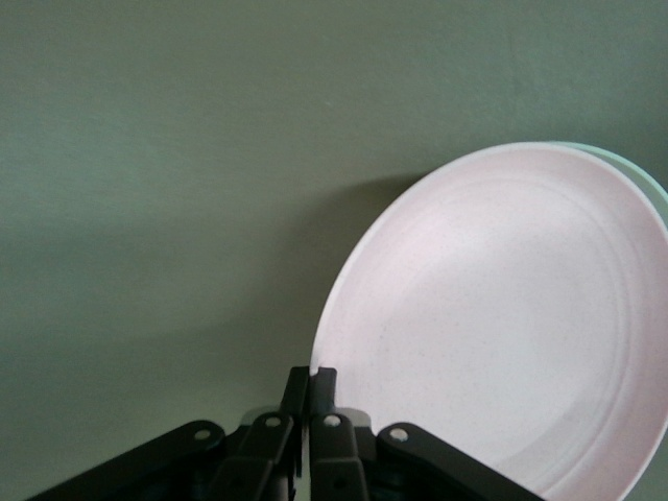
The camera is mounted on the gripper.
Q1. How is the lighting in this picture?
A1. It is rather dim and uneven, with a soft shadow on the greenish surface.

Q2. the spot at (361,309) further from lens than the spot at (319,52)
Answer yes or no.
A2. No

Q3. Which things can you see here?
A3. Two plates, a black gripper, a greenish surface

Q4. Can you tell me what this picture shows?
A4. A black robotic gripper is at the rim of a pale pink plate, with a light green plate partly visible behind it, against a plain grey-green surface.

